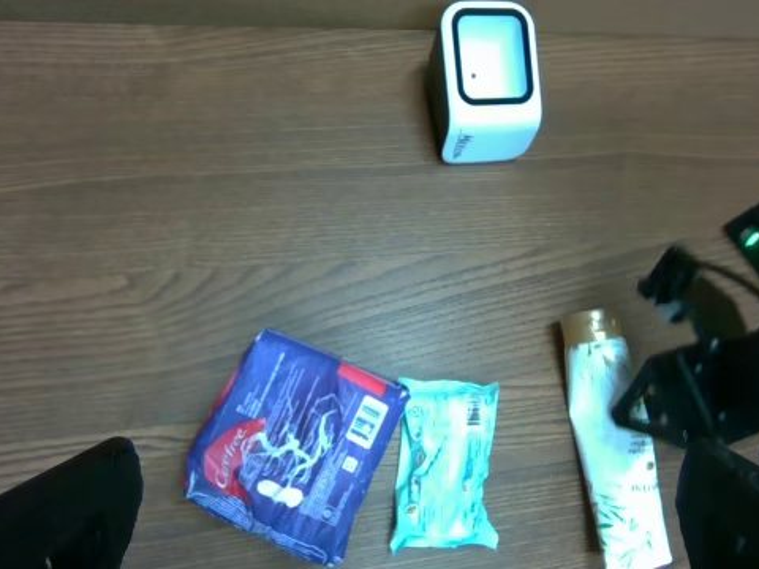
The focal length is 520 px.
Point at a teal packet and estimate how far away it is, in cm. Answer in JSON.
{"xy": [449, 419], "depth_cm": 40.1}
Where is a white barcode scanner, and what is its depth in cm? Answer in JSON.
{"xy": [484, 95], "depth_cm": 45.0}
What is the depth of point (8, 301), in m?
0.394
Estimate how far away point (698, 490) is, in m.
0.085
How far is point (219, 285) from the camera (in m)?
0.426
